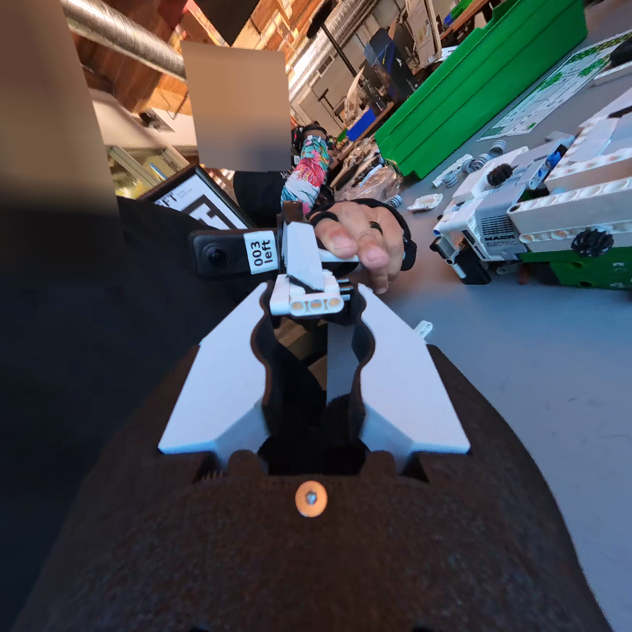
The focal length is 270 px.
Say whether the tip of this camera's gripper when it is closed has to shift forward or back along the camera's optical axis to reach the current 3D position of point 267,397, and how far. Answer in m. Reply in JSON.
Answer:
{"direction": "back", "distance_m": 0.079}

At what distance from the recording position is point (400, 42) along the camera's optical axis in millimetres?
1223

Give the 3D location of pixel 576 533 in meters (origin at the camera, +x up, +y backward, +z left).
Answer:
(-0.082, -0.100, -0.098)

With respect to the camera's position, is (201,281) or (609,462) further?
(201,281)

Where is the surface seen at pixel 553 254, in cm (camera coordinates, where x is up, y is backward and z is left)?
(3.4, -15.0, -13.4)

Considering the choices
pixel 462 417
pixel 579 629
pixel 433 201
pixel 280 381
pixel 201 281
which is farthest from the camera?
pixel 433 201

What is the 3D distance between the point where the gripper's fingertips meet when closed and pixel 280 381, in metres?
0.18

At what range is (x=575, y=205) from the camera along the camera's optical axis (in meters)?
0.12

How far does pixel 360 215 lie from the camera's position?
18.5cm

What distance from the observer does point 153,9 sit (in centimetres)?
275.5

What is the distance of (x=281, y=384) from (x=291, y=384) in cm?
1.5

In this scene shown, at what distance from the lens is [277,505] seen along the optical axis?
0.05m

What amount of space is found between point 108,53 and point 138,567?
4.63 metres

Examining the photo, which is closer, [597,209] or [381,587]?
[381,587]

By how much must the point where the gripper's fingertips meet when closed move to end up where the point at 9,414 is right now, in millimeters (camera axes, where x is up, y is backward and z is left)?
(-78, -17, 195)

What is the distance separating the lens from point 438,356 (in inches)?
3.45

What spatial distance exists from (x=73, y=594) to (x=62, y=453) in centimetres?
19.4

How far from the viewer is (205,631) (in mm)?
38

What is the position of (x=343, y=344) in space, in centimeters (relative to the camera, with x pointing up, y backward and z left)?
(-3.3, -31.0, -3.2)

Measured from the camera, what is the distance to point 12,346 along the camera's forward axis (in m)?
0.19

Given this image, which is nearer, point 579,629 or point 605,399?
point 579,629

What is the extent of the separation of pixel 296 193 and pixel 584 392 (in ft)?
3.00

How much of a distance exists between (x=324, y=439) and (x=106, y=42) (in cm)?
341.4

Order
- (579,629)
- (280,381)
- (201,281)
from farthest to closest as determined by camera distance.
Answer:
(201,281)
(280,381)
(579,629)

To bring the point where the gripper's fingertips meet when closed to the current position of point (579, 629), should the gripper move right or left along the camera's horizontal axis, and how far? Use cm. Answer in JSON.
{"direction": "right", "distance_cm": 3.9}

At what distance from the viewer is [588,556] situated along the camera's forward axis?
3.72 inches

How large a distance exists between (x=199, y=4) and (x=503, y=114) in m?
4.05
